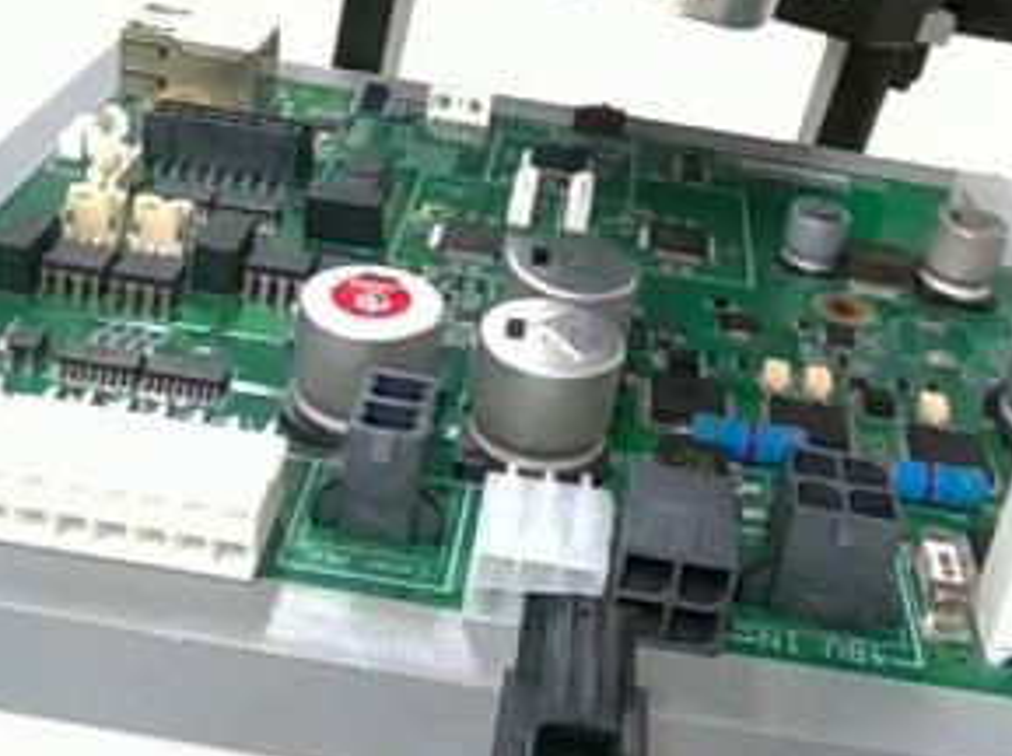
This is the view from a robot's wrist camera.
### Compute the depth of the white socket seen at x=551, y=544 in camera coordinates. A rough figure will do. Tell me briefly.
From the lens, the white socket seen at x=551, y=544 is about 6in away.

### distance from camera to the black socket seen at x=681, y=551? A rough figure will do. Tell me briefly.
Relative to the camera, the black socket seen at x=681, y=551 sits at a depth of 5in.

